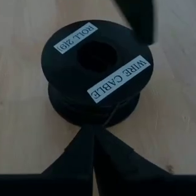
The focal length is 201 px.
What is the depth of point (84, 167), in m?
0.061
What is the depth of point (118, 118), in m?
0.128
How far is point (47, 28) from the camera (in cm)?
18.4
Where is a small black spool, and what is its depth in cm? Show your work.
Location: (94, 73)
Endpoints: (43, 71), (151, 75)
Size in the image = √((151 - 43)² + (75 - 71)²) = 108 px
Real size ≈ 6.2 cm
Distance = focal length × real size / size in the image = 201 × 6.2 / 108 = 11.5 cm
